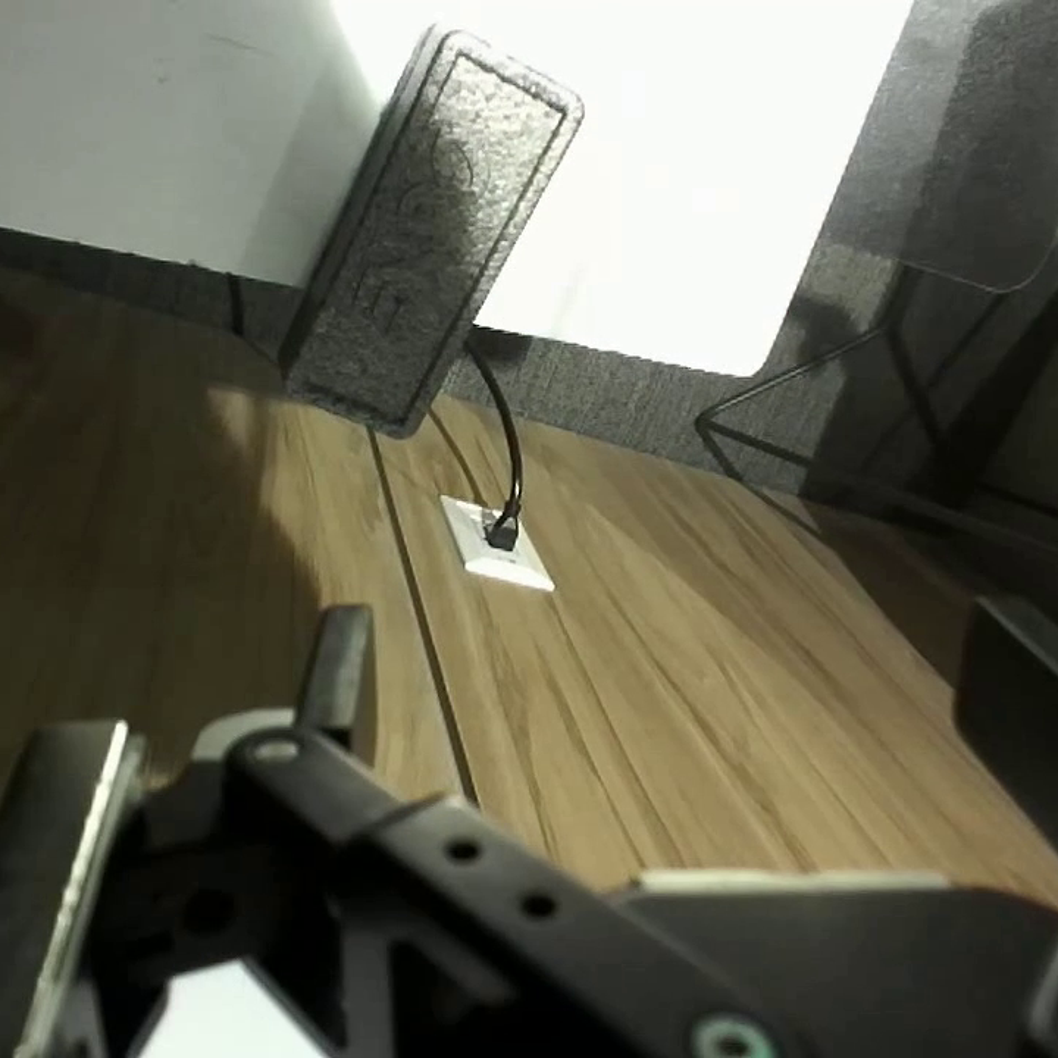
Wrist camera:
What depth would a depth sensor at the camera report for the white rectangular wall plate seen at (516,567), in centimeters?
92.9 centimeters.

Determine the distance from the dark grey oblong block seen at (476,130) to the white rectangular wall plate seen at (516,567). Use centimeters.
60.4 centimeters.

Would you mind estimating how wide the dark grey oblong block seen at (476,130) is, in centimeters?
5.5 centimeters.

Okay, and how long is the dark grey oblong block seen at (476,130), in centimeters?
12.8 centimeters.

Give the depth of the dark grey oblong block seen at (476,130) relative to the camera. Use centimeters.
34.8 centimeters.

